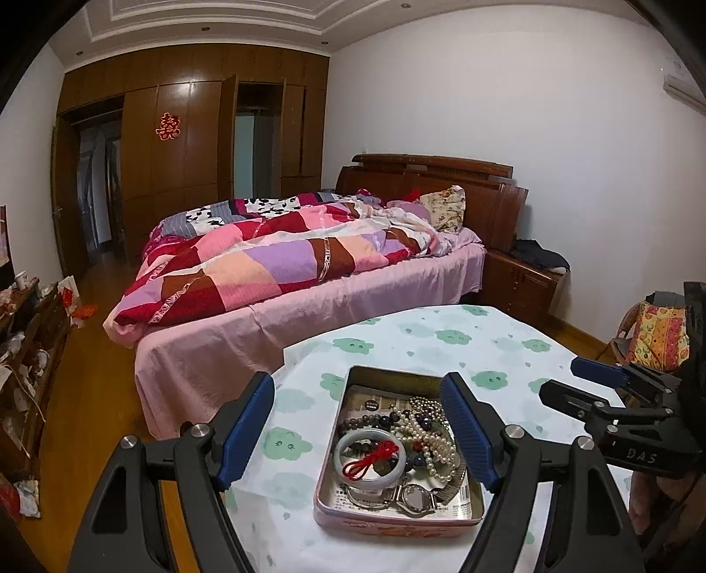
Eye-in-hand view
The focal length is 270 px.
Give the pixel coordinates of the wooden nightstand. [521, 282]
Locate a wristwatch with one point. [415, 496]
Give a pixel on a patchwork quilt, and its distance along the optical axis in feet. [283, 265], 3.0 ft
